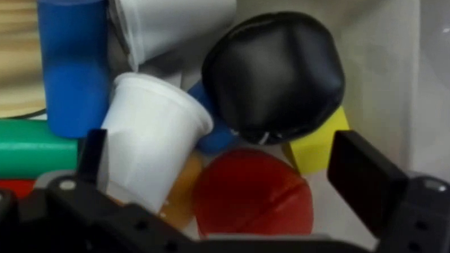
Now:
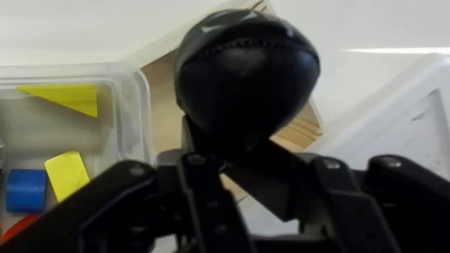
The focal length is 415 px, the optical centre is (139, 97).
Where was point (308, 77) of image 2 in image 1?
moved
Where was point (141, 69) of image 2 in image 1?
out of view
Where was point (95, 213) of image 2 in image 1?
on the gripper
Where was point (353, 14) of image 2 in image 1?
out of view
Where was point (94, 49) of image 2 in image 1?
out of view
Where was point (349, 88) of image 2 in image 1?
out of view
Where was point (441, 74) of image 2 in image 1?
out of view
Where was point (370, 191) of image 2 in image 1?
on the gripper
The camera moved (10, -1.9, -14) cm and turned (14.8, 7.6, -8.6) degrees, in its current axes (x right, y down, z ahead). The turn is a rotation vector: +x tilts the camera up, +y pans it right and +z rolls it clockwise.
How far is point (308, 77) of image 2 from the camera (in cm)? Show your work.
Match in image 1: it moved, so can't triangulate
Depth ≈ 13.5 cm
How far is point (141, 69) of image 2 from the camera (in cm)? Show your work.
Match in image 1: out of view, so can't triangulate
Depth ≈ 35.4 cm
